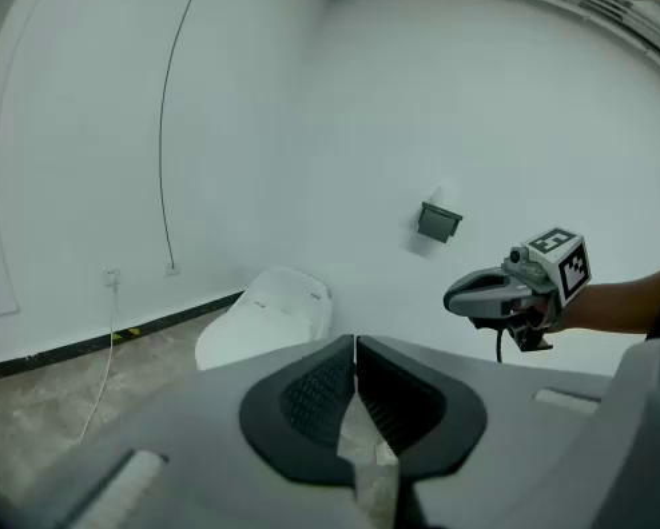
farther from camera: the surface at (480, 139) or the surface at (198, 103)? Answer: the surface at (198, 103)
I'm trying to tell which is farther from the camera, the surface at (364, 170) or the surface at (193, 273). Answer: the surface at (193, 273)
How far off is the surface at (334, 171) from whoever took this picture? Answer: 104.9 centimeters
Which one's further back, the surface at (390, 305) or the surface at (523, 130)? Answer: the surface at (390, 305)
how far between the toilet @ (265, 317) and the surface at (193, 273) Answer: 67.3 centimeters
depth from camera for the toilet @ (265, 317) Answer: 90.1 centimeters
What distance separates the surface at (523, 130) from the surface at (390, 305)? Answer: 108.6 centimeters
